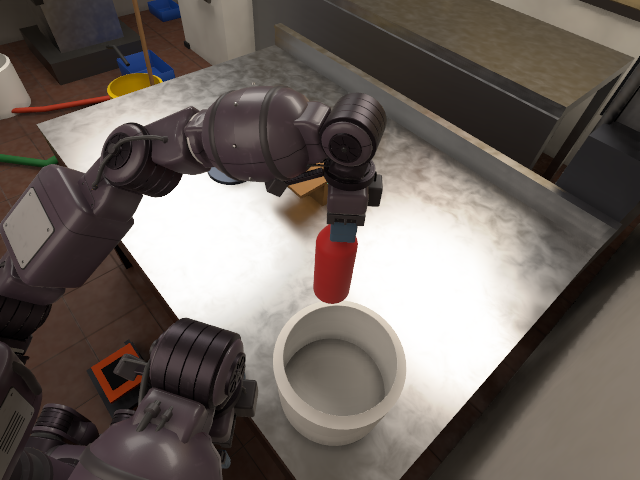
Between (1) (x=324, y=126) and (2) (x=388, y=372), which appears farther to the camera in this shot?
(2) (x=388, y=372)

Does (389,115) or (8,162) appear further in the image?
(8,162)

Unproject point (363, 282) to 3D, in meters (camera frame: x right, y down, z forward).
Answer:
(0.128, 0.125, 1.179)

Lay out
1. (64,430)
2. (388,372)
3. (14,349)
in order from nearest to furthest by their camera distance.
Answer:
(14,349), (388,372), (64,430)

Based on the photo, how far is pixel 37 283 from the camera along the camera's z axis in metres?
0.636

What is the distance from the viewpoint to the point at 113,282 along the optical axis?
7.090 feet

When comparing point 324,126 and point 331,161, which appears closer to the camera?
point 324,126

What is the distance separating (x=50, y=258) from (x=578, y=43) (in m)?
2.802

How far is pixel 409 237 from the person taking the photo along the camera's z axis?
1300 millimetres

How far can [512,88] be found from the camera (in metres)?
2.007

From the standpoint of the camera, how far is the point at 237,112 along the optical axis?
0.488 metres

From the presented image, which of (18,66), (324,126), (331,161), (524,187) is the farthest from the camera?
(18,66)

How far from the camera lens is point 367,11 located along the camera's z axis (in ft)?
8.004

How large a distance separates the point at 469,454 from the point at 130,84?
2999 mm

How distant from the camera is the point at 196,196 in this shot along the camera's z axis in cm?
135.9

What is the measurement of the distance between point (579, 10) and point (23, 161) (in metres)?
3.706

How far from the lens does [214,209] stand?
4.352 ft

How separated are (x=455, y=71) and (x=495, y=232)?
123.1 centimetres

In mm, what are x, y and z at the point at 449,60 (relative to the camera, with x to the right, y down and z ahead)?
(709, -983, 2190)

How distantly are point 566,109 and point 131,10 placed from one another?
430.6 centimetres

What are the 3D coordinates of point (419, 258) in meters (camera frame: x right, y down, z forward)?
(0.310, 0.058, 1.248)

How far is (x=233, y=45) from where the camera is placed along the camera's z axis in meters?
3.339

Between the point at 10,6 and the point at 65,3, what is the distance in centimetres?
92.1
